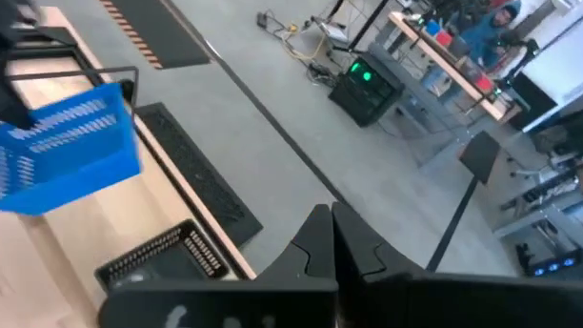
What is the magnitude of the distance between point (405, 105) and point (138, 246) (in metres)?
3.27

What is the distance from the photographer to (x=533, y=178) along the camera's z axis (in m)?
4.06

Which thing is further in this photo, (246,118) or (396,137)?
(396,137)

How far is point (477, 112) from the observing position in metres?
2.63

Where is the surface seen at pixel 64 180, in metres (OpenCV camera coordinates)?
(-0.231, 0.017, 0.313)

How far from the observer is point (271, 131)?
2294 mm

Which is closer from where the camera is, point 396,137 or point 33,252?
point 33,252

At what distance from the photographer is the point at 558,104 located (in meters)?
4.24

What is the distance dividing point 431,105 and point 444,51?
1.570 feet

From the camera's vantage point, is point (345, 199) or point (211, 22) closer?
point (345, 199)

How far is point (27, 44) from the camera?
2.237 ft

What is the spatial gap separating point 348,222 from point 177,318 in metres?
0.06

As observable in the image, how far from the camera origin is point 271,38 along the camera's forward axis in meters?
3.19

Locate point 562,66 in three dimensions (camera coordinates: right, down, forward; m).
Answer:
(3.700, -1.334, 4.094)

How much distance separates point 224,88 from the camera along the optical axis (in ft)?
7.67

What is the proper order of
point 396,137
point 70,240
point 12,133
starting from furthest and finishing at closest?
point 396,137, point 70,240, point 12,133

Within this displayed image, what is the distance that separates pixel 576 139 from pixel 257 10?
4.16 metres

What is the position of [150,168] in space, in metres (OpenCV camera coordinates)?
(-0.274, 0.008, 0.602)

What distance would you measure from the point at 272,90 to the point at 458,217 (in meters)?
2.08

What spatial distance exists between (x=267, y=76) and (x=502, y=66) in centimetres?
214.4

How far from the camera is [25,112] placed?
13.57 inches

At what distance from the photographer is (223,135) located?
2.03 metres

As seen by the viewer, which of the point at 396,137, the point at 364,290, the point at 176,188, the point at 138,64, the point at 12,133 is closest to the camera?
the point at 364,290
